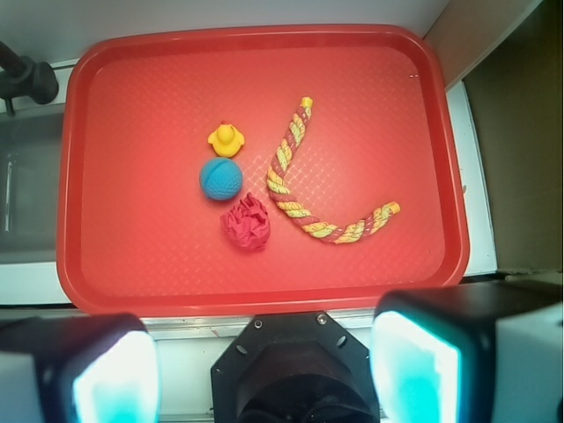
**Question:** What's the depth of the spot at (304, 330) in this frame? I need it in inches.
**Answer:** approx. 10.3in

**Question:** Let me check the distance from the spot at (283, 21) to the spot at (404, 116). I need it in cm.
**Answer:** approx. 16.6cm

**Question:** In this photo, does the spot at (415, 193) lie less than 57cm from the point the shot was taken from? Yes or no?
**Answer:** yes

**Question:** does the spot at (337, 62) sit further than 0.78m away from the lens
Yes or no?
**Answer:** no

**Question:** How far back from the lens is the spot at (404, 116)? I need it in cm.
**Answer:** approx. 30.6cm

